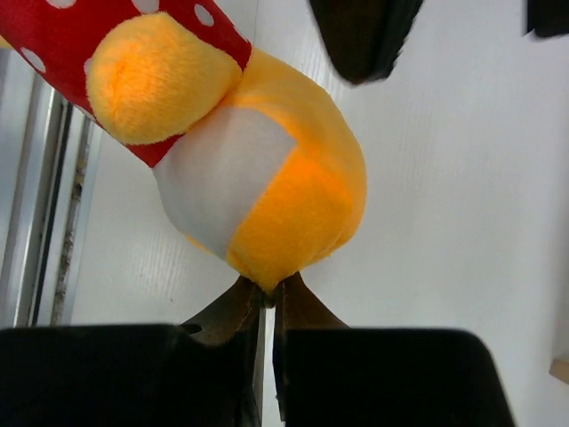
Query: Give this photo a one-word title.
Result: Grasped
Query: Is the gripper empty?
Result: No, it isn't.
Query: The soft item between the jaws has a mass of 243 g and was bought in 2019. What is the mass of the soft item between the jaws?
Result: Its mass is 243 g.
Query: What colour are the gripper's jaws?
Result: The gripper's jaws are black.
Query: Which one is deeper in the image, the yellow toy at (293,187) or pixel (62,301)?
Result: pixel (62,301)
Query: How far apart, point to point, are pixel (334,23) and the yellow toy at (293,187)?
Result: approximately 4.2 cm
